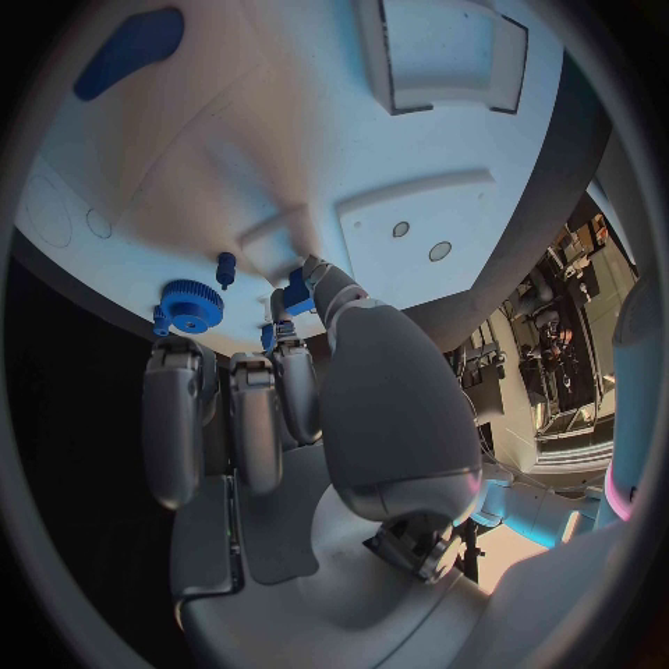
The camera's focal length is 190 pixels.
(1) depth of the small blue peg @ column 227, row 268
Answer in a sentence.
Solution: In camera coordinates, the small blue peg @ column 227, row 268 has a depth of 0.118 metres.
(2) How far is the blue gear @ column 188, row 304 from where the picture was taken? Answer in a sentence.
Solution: From where the picture was taken, the blue gear @ column 188, row 304 is about 0.136 metres away.
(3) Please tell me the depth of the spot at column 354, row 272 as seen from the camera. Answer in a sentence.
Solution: From the lens, the spot at column 354, row 272 is about 0.152 metres away.
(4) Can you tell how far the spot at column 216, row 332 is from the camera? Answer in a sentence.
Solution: From the viewpoint of this photo, the spot at column 216, row 332 is 0.212 metres away.
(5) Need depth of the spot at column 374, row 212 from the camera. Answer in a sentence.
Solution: The distance between the lens and the spot at column 374, row 212 is 0.105 metres.
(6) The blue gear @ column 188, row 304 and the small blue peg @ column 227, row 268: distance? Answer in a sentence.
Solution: The real-world distance between the blue gear @ column 188, row 304 and the small blue peg @ column 227, row 268 is approximately 0.056 metres.
